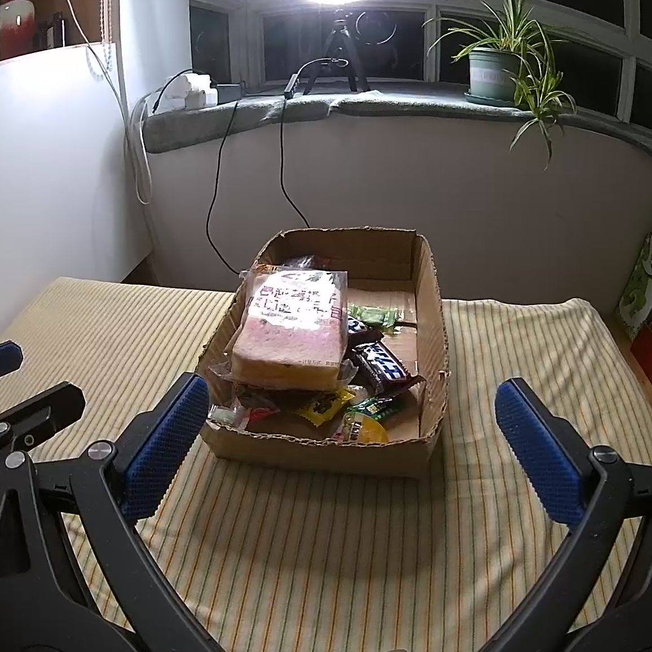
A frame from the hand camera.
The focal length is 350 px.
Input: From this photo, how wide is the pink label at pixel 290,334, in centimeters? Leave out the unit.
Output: 8.2
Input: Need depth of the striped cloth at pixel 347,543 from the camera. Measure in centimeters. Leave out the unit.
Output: 17.6
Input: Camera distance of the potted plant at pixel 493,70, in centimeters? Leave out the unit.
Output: 51.8
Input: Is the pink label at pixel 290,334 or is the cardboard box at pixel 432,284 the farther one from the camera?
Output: cardboard box
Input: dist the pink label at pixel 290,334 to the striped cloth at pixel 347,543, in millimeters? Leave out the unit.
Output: 158
